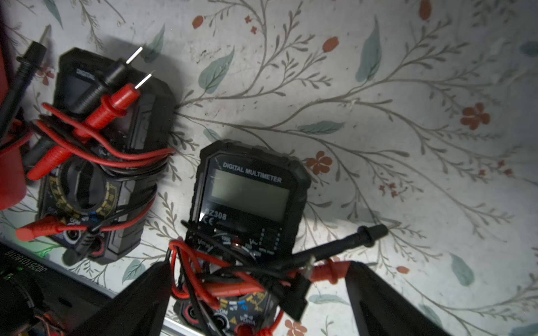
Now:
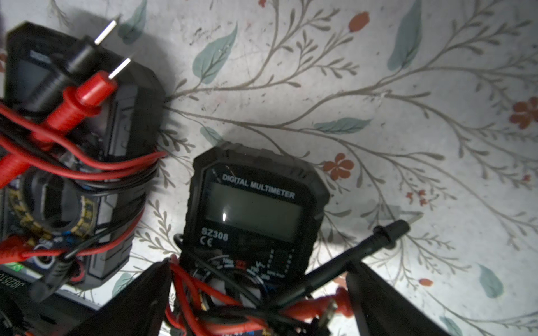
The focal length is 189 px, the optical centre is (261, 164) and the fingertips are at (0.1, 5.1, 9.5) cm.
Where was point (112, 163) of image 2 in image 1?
[133, 154]
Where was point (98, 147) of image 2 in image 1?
[123, 142]
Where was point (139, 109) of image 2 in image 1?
[155, 112]
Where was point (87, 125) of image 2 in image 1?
[115, 125]
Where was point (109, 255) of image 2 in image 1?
[125, 234]
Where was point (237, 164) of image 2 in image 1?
[235, 154]
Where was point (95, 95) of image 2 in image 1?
[124, 101]
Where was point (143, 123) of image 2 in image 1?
[157, 124]
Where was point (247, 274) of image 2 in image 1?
[242, 250]
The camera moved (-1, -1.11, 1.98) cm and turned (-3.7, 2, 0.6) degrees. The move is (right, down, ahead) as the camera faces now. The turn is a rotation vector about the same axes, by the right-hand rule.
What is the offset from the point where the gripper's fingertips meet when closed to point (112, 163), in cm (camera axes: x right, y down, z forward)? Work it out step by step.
In image 1: (133, 154)
Lens distortion: small
Without the rotation = (133, 154) rotated by (3.7, -2, -0.6) degrees = (122, 143)
Parallax in y = 143 - 163 = -20 px
Pixels from centre = 143 - 164 = -21 px
Depth = (focal length · move down - pixels from centre · move ahead) / parallax = (189 · (-1.11) - (-21) · 1.98) / (-20) = (-209.79 - (-41.58)) / (-20) = -168.21 / (-20) = 8.4 cm
Right of the camera = (x - centre x) · depth / focal length = (112 - 261) · 8.4 / 189 = -6.6 cm
Down from the camera = (y - centre y) · depth / focal length = (163 - 164) · 8.4 / 189 = 0.0 cm
Offset = (right, down, depth) - fingertips = (-6.6, 0.0, 8.4) - (0.1, 5.1, 9.5) = (-6.7, -5.1, -1.1) cm
Would closing now pinch that exact spot? no
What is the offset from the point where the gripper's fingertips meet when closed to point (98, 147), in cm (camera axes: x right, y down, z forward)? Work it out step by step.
In image 1: (123, 142)
Lens distortion: small
Without the rotation = (123, 142) rotated by (3.7, -2, -0.6) degrees = (111, 130)
Parallax in y = 130 - 147 = -17 px
Pixels from centre = 130 - 164 = -34 px
Depth = (focal length · move down - pixels from centre · move ahead) / parallax = (189 · (-1.11) - (-34) · 1.98) / (-17) = (-209.79 - (-67.32)) / (-17) = -142.47 / (-17) = 8.4 cm
Right of the camera = (x - centre x) · depth / focal length = (98 - 261) · 8.4 / 189 = -7.2 cm
Down from the camera = (y - centre y) · depth / focal length = (147 - 164) · 8.4 / 189 = -0.8 cm
Offset = (right, down, depth) - fingertips = (-7.2, -0.8, 8.4) - (0.1, 5.1, 9.5) = (-7.3, -5.9, -1.1) cm
Would closing now pinch that exact spot? no
